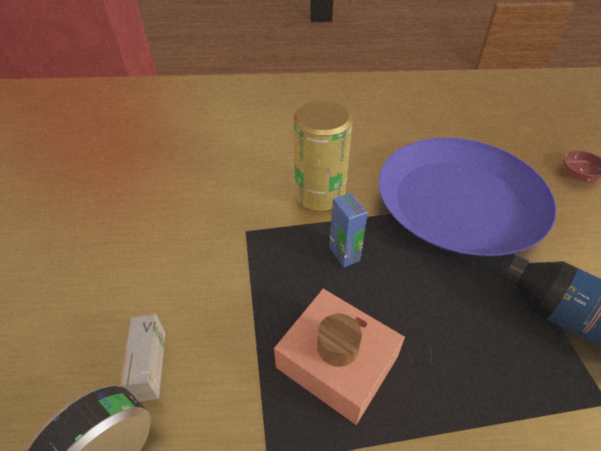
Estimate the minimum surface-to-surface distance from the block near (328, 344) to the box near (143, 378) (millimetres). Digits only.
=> 107
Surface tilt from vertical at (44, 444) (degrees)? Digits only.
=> 67
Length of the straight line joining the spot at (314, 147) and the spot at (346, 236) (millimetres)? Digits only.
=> 104
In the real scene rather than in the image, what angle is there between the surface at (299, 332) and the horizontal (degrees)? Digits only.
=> 0
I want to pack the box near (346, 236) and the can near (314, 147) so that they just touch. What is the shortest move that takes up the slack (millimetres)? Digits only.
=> 53
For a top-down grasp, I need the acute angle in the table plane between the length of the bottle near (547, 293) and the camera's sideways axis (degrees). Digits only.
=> 39
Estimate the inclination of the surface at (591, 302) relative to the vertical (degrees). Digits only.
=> 56
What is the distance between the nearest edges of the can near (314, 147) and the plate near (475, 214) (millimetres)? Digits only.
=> 40
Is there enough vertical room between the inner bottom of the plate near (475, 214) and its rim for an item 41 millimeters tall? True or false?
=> False.
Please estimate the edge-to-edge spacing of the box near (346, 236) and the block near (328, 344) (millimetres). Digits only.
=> 60
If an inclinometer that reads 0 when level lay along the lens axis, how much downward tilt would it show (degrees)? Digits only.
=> 48
